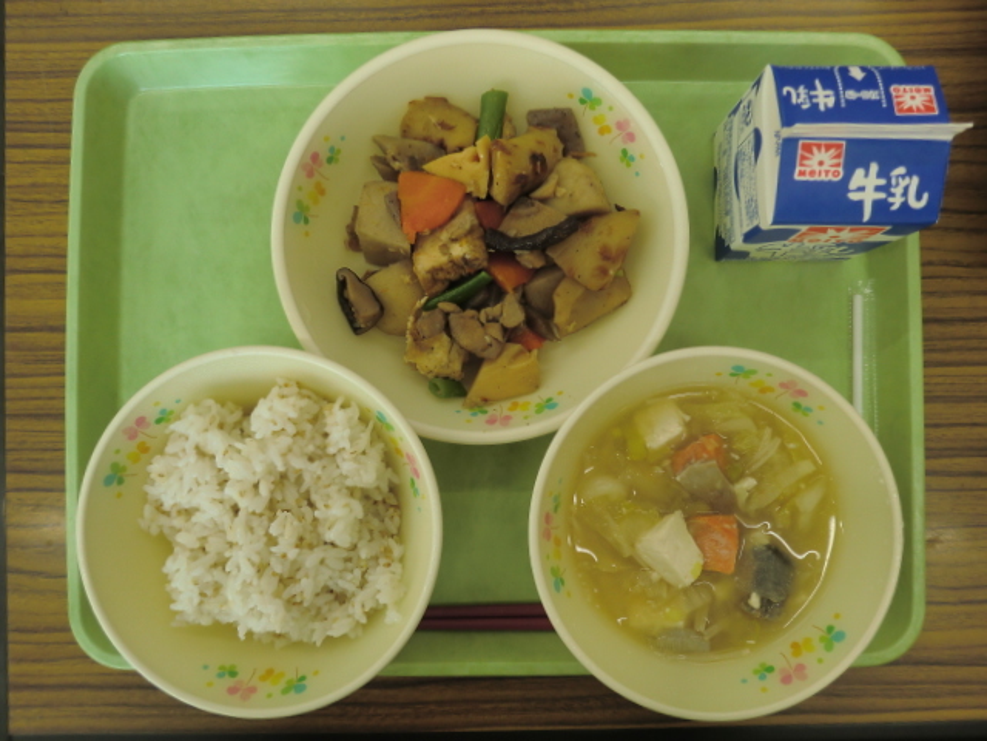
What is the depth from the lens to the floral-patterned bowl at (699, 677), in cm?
29.8
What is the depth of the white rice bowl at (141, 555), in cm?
30.1
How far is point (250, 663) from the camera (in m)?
0.272
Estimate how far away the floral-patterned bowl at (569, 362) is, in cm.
31.0
